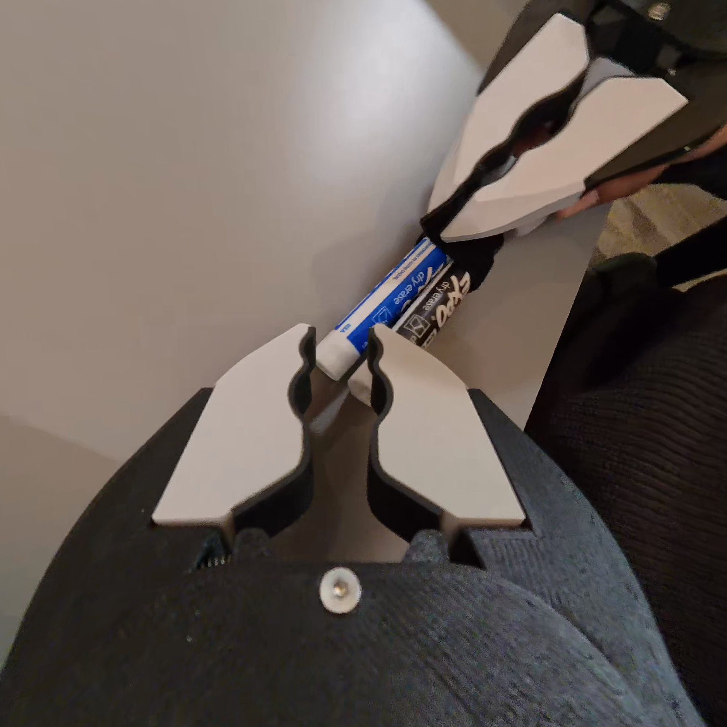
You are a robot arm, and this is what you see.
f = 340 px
Between the spot at (482, 434) and the spot at (160, 420), the one more in the foreground is the spot at (482, 434).
Depth-wise, of the spot at (696, 315) and the spot at (1, 248), the nearer is the spot at (1, 248).
The depth at the spot at (98, 375) is 13.2 cm.
